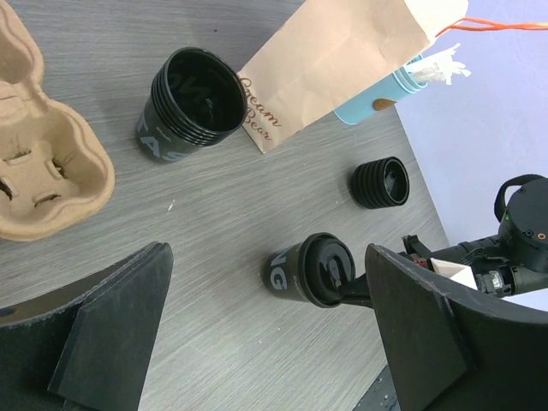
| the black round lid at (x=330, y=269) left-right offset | right: 6.8 cm |
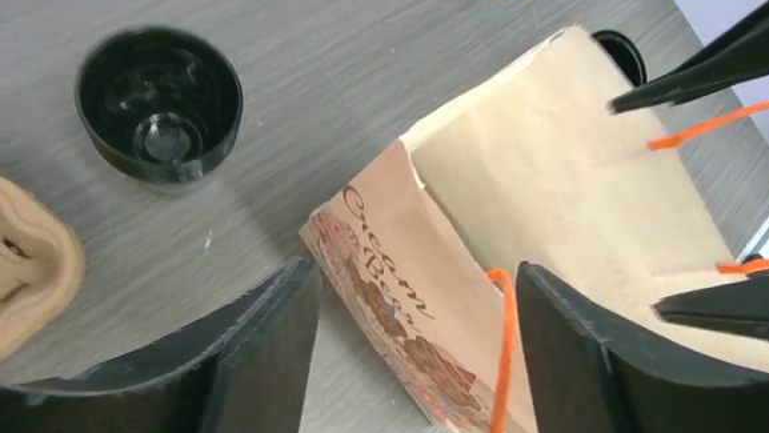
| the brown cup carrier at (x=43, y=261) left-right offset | left: 25.0 cm |
